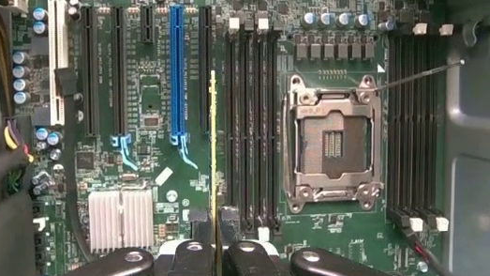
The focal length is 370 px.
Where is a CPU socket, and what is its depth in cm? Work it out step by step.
Pixel: (332, 125)
Edges: (331, 90), (332, 200)
Size in pixels = √((332 − 331)² + (200 − 90)²) = 110 px
True size ≈ 8.3 cm
Distance = focal length × true size ÷ size in pixels = 370 × 8.3 ÷ 110 = 27.9 cm
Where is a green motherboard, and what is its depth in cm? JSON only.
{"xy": [313, 20], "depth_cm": 26.9}
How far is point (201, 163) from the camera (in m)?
0.27
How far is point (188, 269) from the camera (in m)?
0.10
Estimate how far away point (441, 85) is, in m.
0.29
